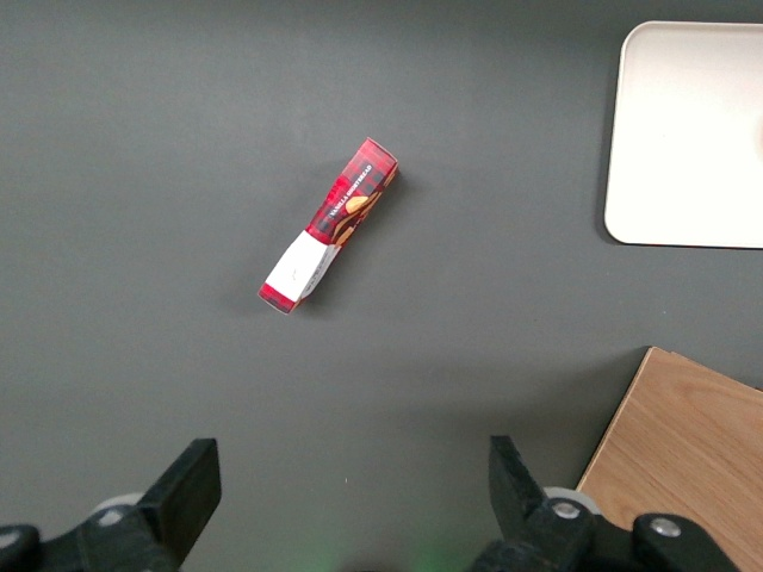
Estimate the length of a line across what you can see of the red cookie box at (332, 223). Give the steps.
Physical size ≈ 20.6 cm
Endpoints: (274, 306), (385, 150)
Size in pixels = √((385 − 274)² + (306 − 150)²) = 191 px
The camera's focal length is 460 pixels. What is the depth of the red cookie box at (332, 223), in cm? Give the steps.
Depth = focal length × physical size / size in pixels = 460 × 20.6 / 191 = 49.6 cm
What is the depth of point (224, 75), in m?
0.57
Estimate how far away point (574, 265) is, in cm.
60.2
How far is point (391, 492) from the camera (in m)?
0.65
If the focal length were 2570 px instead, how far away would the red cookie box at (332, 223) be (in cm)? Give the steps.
Depth = focal length × physical size / size in pixels = 2570 × 20.6 / 191 = 277.2 cm
